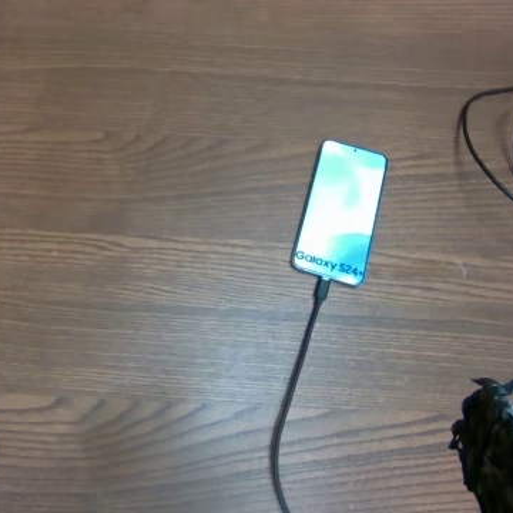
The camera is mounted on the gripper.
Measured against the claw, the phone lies right.
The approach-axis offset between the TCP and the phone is 37.3 centimeters.
